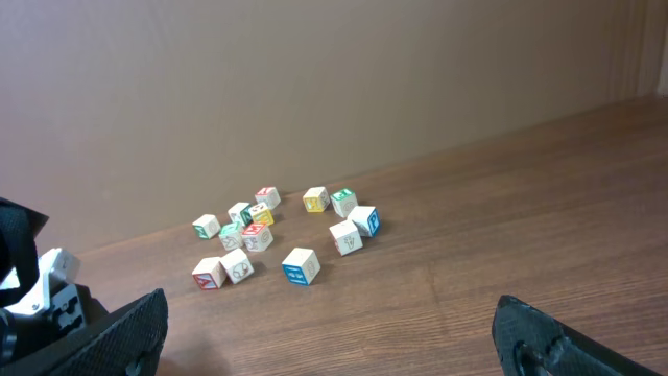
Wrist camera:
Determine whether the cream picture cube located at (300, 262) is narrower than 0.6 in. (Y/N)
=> N.
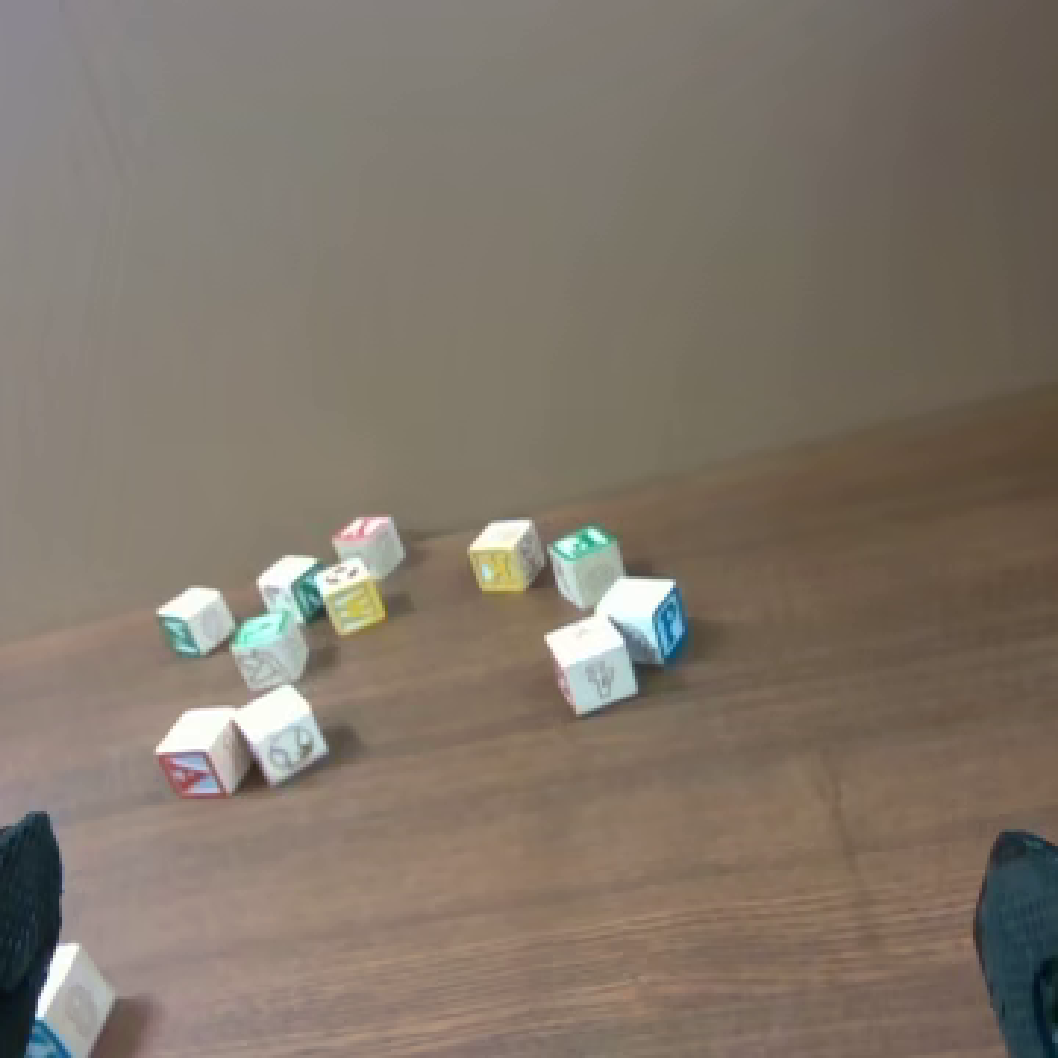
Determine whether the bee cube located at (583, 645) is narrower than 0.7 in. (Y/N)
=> N.
